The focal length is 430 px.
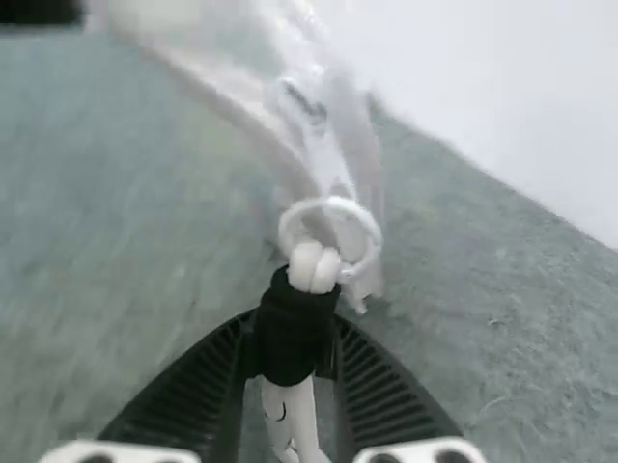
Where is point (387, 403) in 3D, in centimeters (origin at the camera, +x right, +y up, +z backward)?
(1.4, -3.6, -9.1)

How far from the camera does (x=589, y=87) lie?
339 millimetres

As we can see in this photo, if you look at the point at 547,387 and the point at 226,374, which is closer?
the point at 226,374

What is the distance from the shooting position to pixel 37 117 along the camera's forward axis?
1.000 feet

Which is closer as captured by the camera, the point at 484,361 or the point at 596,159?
the point at 484,361

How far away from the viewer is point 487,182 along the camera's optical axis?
375mm

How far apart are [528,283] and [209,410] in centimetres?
26.5

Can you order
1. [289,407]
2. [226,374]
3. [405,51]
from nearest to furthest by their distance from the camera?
[226,374] < [289,407] < [405,51]

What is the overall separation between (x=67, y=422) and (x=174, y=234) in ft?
0.36

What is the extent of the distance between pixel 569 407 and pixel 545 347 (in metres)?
0.04

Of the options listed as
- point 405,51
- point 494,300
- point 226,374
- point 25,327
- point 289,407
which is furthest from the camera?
point 405,51

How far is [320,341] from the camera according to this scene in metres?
0.12

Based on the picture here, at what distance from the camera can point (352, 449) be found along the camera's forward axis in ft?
0.27

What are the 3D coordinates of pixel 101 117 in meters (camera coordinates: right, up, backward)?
(-0.159, 0.084, -0.321)

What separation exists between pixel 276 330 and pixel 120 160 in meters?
0.23

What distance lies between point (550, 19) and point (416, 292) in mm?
243

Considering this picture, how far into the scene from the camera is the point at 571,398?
0.24m

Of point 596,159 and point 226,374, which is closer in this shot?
point 226,374

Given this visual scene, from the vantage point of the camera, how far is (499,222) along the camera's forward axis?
33.8 cm

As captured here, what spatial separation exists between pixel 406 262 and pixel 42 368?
0.670 feet

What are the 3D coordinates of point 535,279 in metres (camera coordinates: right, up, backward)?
(0.149, -0.032, -0.300)

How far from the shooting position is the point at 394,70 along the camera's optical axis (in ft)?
1.45

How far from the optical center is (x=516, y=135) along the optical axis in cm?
38.5
